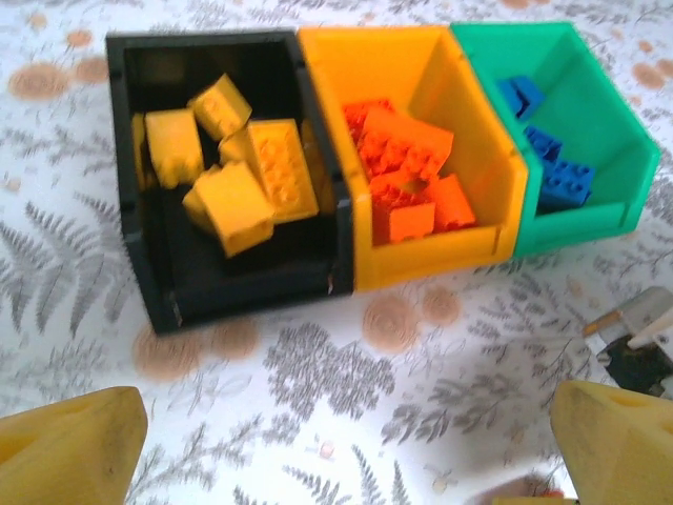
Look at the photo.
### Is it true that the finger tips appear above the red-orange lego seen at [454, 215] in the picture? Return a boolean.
False.

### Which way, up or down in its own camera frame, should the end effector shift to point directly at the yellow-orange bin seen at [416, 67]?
Up, as the camera sees it.

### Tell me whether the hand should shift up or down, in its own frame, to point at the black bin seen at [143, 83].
In the gripper's own frame, pointing straight at the black bin seen at [143, 83] requires the gripper to move up.

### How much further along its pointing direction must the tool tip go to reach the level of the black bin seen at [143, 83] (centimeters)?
The black bin seen at [143, 83]: 22.3 cm.

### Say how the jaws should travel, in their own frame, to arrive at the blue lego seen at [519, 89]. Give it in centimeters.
About 15.8 cm right, 4.4 cm up and 32.3 cm forward.

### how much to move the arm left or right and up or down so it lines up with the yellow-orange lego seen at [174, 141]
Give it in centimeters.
Needs 11.5 cm left and 1.9 cm up to point at the yellow-orange lego seen at [174, 141].

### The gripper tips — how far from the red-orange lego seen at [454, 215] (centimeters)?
Distance is 22.6 cm.

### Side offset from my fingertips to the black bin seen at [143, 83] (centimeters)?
Looks like 13.4 cm left.

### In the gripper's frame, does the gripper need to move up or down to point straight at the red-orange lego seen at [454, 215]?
In the gripper frame, the vertical direction toward the red-orange lego seen at [454, 215] is down.

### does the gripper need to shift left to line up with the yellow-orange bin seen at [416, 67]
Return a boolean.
False

